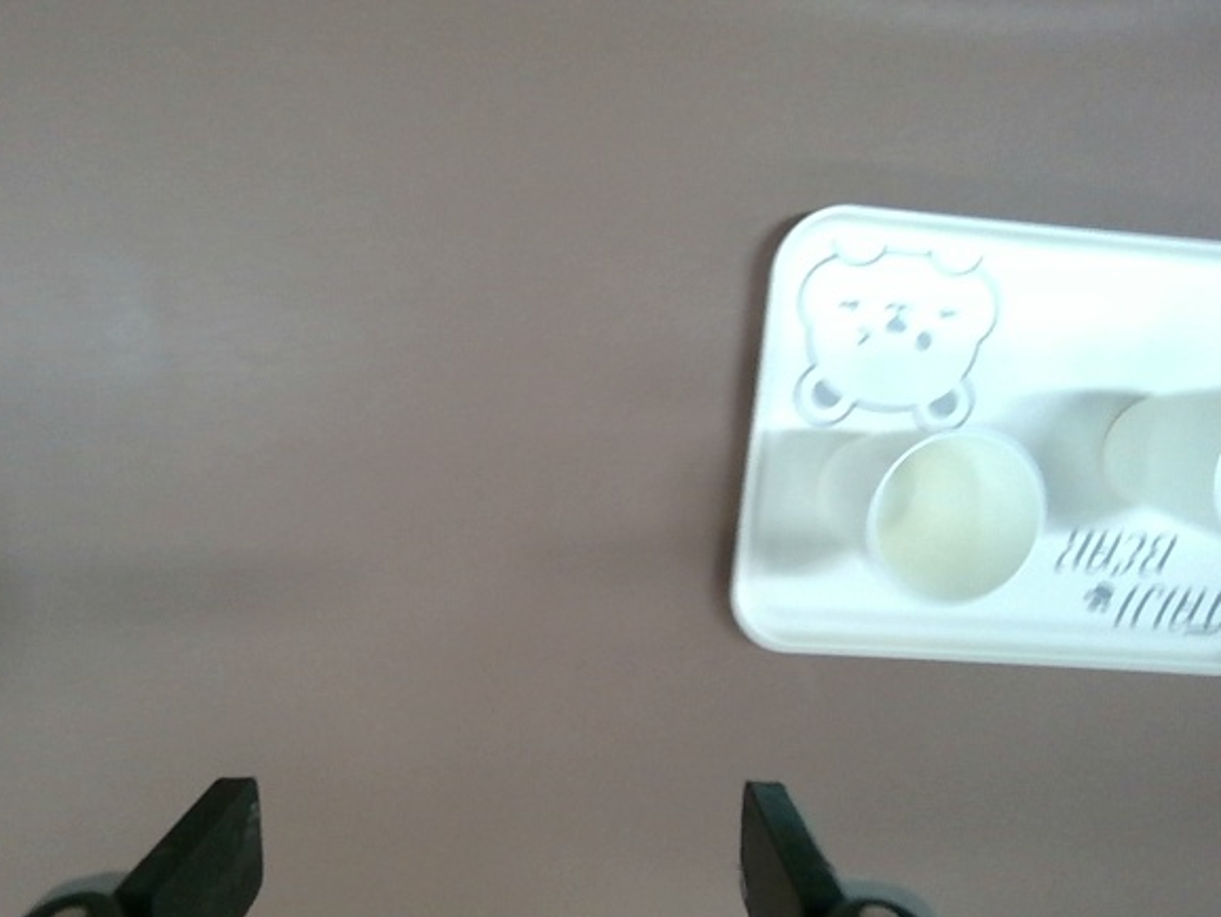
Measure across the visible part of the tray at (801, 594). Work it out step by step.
Physical size ≈ 22.7 cm
Opposite edges: (973, 660), (996, 223)
Size in the image = √((996 - 973)² + (660 - 223)²) = 438 px
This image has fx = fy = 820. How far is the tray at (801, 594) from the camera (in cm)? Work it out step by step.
Depth = focal length × physical size / size in the image = 820 × 22.7 / 438 = 42.5 cm
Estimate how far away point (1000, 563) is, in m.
0.387
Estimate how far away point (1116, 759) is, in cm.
46.5
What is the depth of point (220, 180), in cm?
37.8
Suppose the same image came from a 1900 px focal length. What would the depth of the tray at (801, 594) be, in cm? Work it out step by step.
Depth = focal length × physical size / size in the image = 1900 × 22.7 / 438 = 98.5 cm
